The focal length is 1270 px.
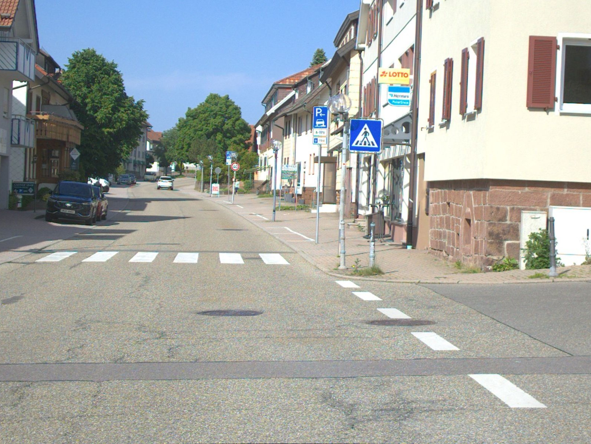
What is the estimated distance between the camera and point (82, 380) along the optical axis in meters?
10.1

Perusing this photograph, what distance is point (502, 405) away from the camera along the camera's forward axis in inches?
350

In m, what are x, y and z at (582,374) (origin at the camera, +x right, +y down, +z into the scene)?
(2.36, 1.25, 10.42)

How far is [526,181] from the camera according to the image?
2254cm

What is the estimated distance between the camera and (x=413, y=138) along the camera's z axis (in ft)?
112

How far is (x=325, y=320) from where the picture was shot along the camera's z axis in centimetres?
1468

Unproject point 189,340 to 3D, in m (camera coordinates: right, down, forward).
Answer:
(-1.06, 1.18, 12.67)

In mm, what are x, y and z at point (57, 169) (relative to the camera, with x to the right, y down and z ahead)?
(-13751, -3031, 73124)

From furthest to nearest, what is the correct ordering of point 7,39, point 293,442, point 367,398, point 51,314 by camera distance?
point 7,39 > point 51,314 > point 367,398 > point 293,442

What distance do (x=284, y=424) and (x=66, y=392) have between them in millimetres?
2081

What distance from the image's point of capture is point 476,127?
2480cm

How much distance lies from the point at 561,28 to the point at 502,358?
12324 mm

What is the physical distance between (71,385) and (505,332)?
212 inches

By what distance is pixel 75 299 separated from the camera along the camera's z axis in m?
17.6

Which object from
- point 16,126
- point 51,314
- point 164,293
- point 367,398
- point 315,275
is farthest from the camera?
point 16,126

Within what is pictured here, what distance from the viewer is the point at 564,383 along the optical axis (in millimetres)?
9919

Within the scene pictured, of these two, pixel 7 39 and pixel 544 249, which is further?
pixel 7 39

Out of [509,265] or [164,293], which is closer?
[164,293]

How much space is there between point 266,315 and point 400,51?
1035 inches

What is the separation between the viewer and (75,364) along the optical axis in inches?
431

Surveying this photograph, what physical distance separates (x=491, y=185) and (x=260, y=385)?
14547mm

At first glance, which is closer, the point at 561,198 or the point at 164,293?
the point at 164,293

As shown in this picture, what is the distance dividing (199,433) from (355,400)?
5.41 ft
